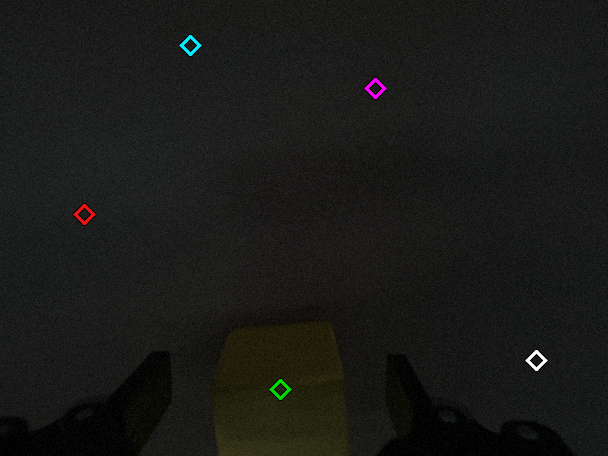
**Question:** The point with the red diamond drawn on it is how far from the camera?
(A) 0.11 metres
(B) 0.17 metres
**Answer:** B

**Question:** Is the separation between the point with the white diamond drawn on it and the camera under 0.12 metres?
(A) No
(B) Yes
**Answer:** A

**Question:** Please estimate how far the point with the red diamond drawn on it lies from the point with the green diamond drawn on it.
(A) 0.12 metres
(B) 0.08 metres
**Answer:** A

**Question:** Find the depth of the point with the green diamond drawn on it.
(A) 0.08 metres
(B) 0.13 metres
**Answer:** B

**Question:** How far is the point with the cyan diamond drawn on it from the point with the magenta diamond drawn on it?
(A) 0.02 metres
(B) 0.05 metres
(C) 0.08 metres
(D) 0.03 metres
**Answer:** C

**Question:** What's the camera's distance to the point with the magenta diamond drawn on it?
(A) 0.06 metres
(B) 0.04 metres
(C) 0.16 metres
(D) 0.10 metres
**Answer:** C

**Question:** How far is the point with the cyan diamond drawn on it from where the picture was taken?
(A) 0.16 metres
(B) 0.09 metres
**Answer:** A

